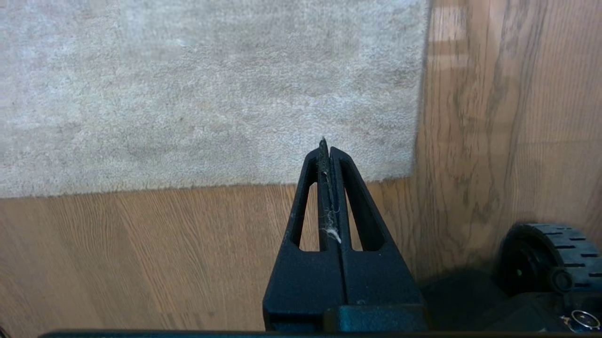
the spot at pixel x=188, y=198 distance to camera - 51 cm
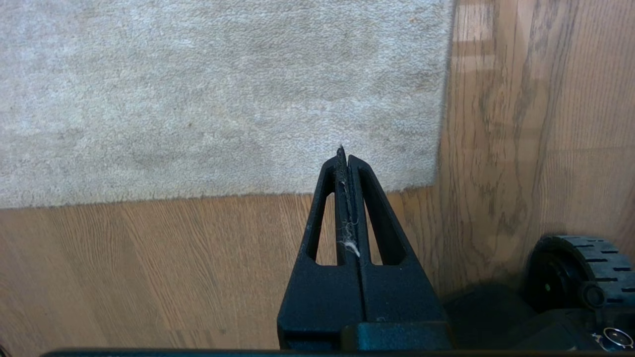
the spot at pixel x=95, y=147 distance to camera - 46 cm
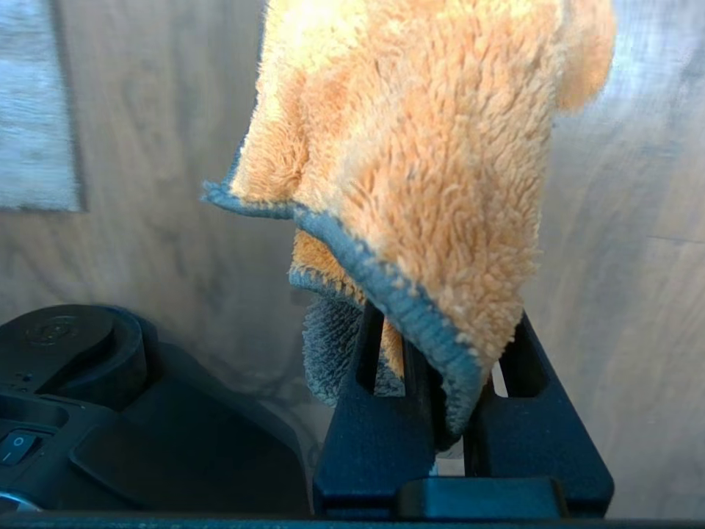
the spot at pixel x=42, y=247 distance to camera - 51 cm
